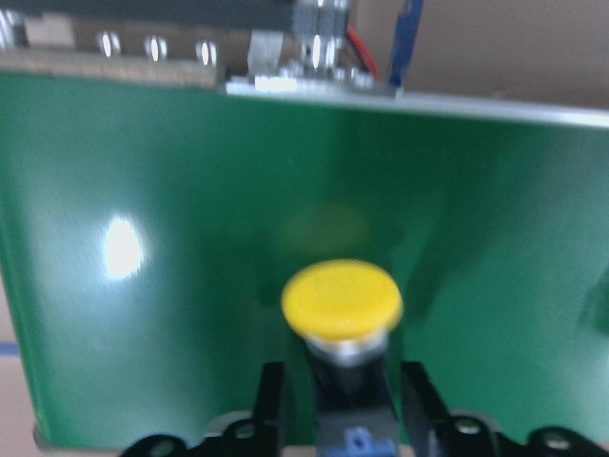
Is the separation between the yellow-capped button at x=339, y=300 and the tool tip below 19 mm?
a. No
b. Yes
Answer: a
